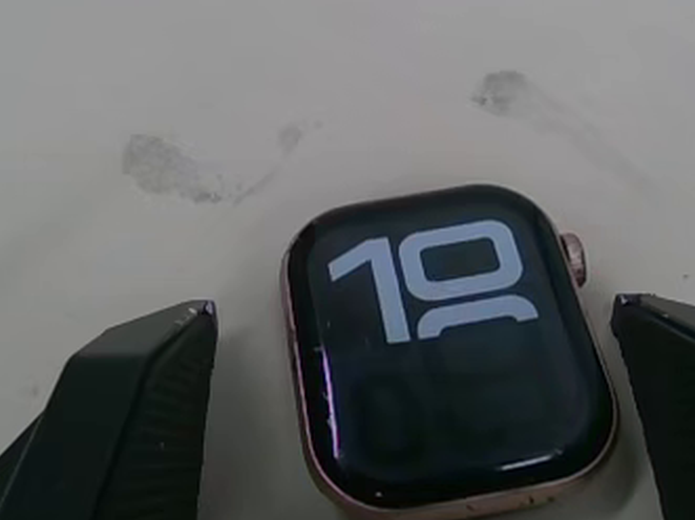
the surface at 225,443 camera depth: 3.9 inches
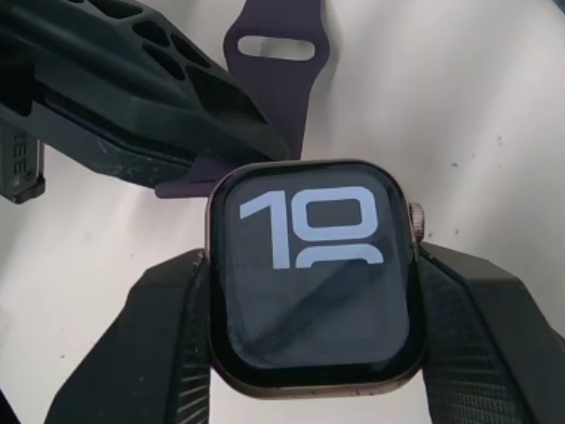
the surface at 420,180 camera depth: 5.9 inches
